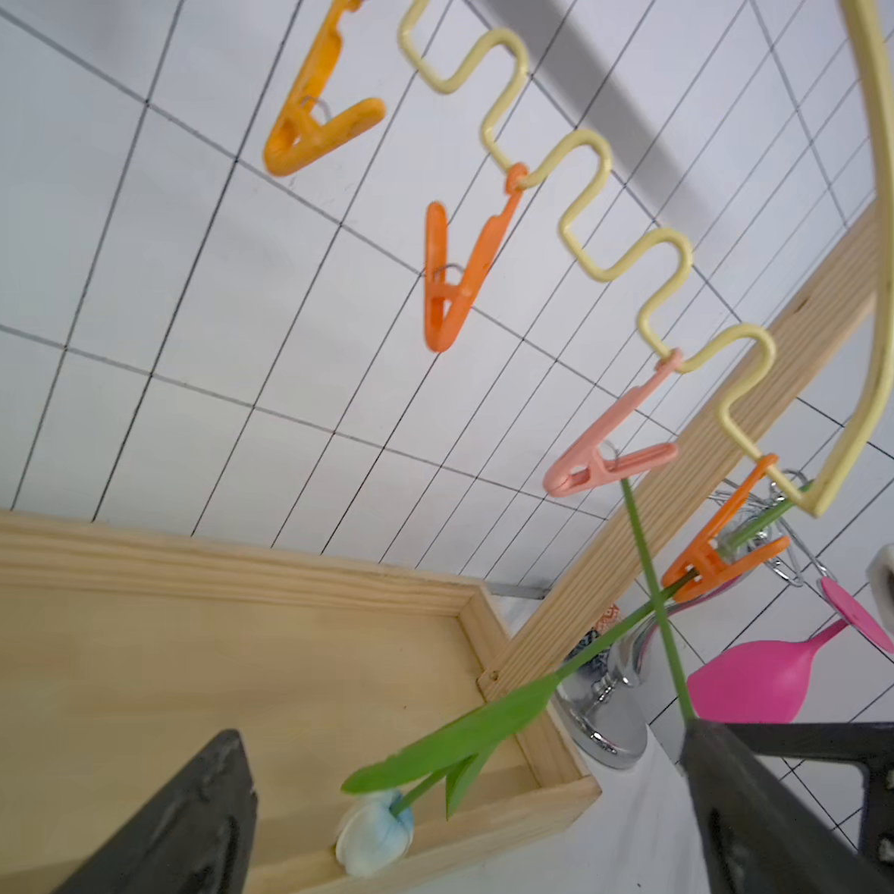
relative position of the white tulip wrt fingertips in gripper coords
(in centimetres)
left by 4.6; down by 21.8; forward by 10.2
